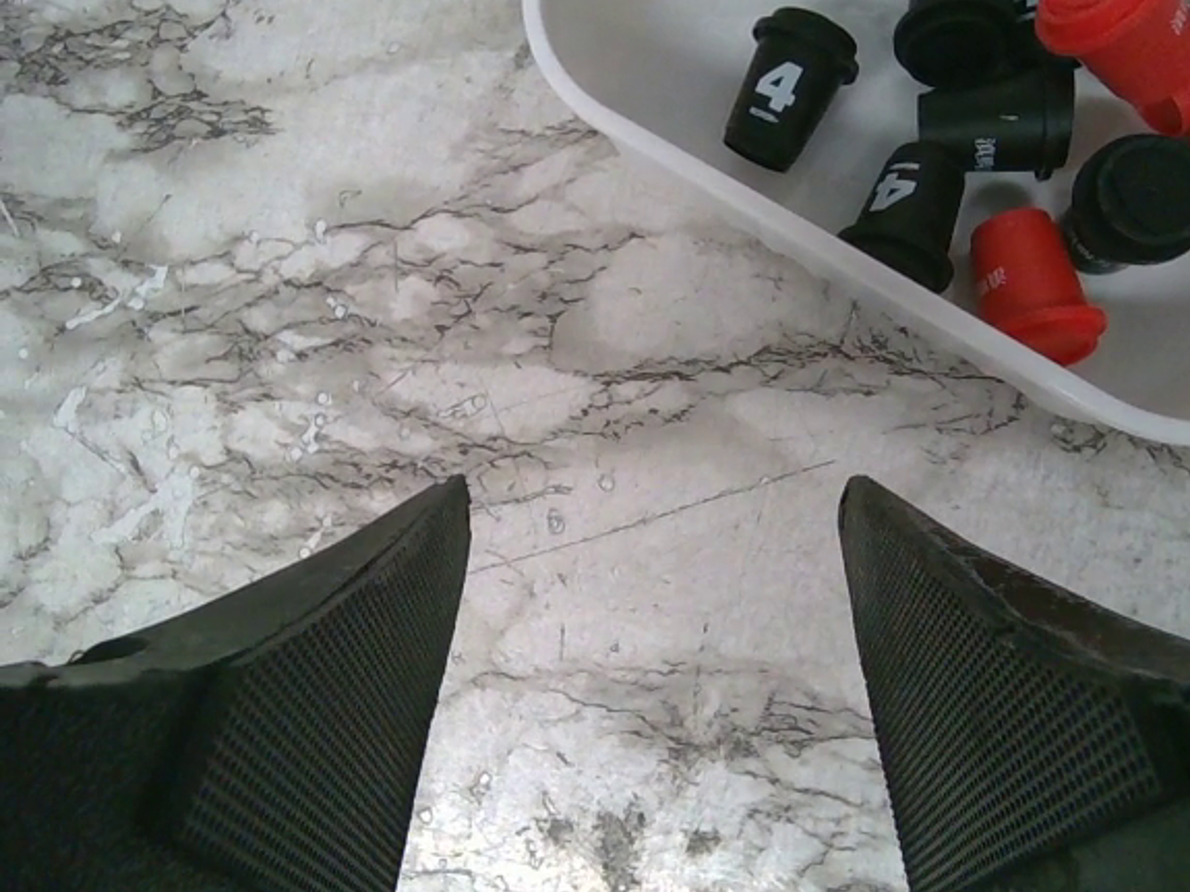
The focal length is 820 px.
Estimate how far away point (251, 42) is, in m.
0.32
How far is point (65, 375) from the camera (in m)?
0.31
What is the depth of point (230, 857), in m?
0.07
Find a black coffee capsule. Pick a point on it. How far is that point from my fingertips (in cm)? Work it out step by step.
Where the fingertips would meet: pixel (635, 504), depth ~ 14.9 cm
Black coffee capsule: pixel (801, 65), depth ~ 24.8 cm
Ahead = object depth - fingertip depth = 24.8 - 14.9 = 9.9 cm
Right of the fingertips ~ 4.7 cm
Down from the fingertips ~ -12.2 cm
Distance = sqrt(ahead**2 + right**2 + down**2) = sqrt(9.9**2 + 4.7**2 + (-12.2)**2) = 16.4 cm
